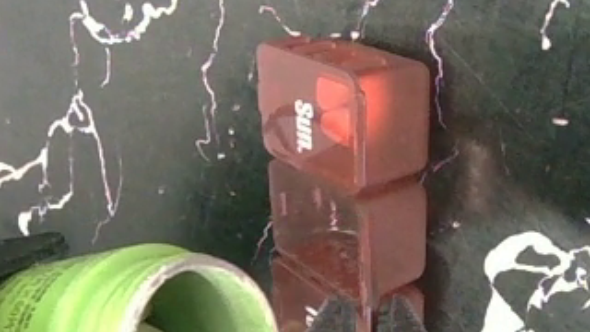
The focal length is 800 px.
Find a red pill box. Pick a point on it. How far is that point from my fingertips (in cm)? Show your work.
Where the fingertips would meet: pixel (367, 313), depth ~ 14.9 cm
Red pill box: pixel (340, 93), depth ~ 17.3 cm
Ahead = object depth - fingertip depth = 17.3 - 14.9 = 2.4 cm
Right of the fingertips ~ -0.6 cm
Down from the fingertips ~ -4.5 cm
Distance = sqrt(ahead**2 + right**2 + down**2) = sqrt(2.4**2 + (-0.6)**2 + (-4.5)**2) = 5.1 cm
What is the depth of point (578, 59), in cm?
17.2
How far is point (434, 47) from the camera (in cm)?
18.7
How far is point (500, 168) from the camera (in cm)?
19.0
